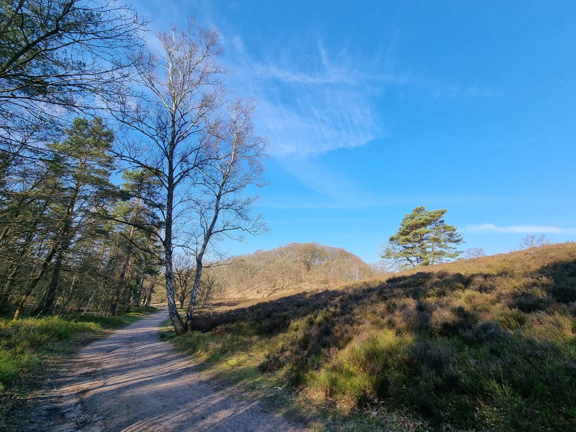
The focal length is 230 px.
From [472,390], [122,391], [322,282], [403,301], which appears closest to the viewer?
[472,390]

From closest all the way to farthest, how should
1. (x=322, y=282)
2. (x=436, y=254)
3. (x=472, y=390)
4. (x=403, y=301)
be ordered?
(x=472, y=390), (x=403, y=301), (x=436, y=254), (x=322, y=282)

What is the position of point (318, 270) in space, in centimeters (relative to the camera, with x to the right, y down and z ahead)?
(942, 1683, 7131)

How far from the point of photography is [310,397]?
4543 millimetres

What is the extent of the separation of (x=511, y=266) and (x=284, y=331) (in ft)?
32.9

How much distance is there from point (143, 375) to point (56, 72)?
690 cm

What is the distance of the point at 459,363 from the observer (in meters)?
3.81

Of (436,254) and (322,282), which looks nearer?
(436,254)

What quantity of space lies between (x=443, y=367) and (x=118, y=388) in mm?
6432

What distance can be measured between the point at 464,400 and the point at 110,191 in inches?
384

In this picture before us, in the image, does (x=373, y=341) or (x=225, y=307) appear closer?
(x=373, y=341)

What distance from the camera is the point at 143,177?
12.0 meters

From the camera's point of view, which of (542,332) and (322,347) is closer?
(542,332)

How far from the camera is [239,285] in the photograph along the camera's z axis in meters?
78.9

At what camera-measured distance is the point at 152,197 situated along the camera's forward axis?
11.6 m

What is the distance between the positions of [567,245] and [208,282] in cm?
3661

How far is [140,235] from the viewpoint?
22.4 metres

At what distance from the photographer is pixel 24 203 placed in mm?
5852

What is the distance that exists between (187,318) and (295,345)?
288 inches

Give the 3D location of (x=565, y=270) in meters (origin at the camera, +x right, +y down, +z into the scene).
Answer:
(8.57, 1.67, 7.12)

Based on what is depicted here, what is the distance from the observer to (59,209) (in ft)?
22.8

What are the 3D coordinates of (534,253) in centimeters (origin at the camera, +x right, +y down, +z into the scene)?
(1257, 190, 1180)

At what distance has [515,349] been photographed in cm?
368
